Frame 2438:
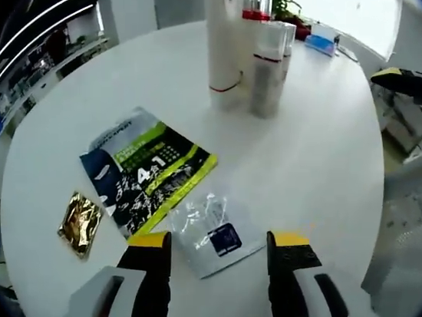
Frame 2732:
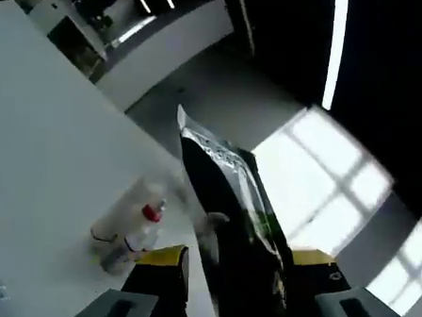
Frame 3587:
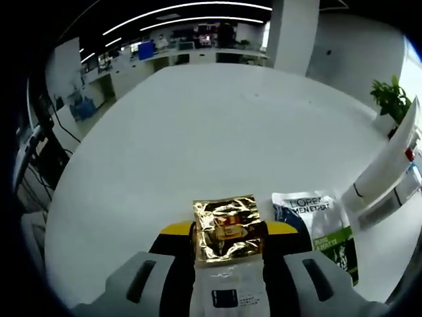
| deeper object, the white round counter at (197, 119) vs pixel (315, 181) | The white round counter at (197, 119) |
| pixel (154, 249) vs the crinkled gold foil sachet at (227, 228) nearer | Pixel (154, 249) |
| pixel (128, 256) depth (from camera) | 9.8 centimetres |
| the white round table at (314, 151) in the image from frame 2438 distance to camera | 16.6 centimetres |
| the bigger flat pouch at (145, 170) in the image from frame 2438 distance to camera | 15.6 centimetres |
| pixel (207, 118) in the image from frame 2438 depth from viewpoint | 20.0 centimetres |
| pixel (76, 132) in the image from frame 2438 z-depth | 20.7 centimetres |
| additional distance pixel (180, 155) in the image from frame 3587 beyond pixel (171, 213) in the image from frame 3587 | 5.6 centimetres |
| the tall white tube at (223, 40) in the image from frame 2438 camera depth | 12.9 centimetres |
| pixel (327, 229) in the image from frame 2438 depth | 11.4 centimetres |
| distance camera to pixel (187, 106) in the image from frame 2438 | 21.6 centimetres |
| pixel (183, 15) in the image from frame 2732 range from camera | 217.5 centimetres |
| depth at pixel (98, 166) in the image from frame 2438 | 16.1 centimetres |
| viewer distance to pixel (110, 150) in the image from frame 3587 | 19.8 centimetres |
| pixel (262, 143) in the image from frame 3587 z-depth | 21.9 centimetres |
